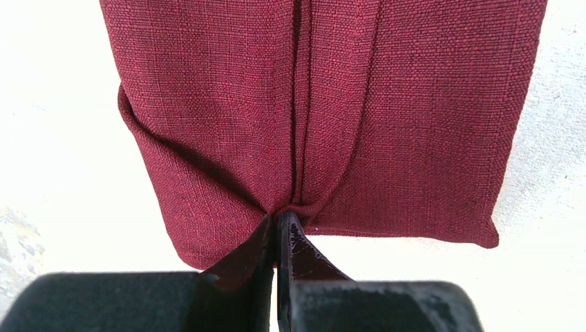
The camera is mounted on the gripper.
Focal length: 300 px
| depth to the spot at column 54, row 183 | 18.9 cm |
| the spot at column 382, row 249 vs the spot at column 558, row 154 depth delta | 4.1 cm |
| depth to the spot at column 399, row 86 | 10.8 cm |
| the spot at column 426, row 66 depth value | 10.2 cm |
